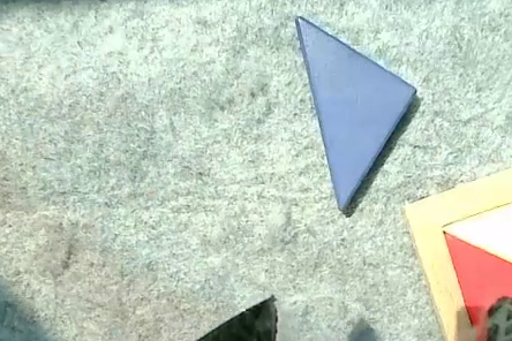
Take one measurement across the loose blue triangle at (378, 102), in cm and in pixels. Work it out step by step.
Physical size ≈ 3.4 cm
Edges: (317, 116), (415, 94)
Apparent size = √((415 − 317)² + (116 − 94)²) = 100 px
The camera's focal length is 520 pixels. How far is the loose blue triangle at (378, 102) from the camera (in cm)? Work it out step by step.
Depth = focal length × physical size ÷ apparent size = 520 × 3.4 ÷ 100 = 17.7 cm
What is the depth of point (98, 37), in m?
0.187
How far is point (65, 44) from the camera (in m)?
0.187
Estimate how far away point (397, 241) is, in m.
0.195
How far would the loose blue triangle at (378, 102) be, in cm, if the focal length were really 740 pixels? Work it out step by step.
Depth = focal length × physical size ÷ apparent size = 740 × 3.4 ÷ 100 = 25.2 cm
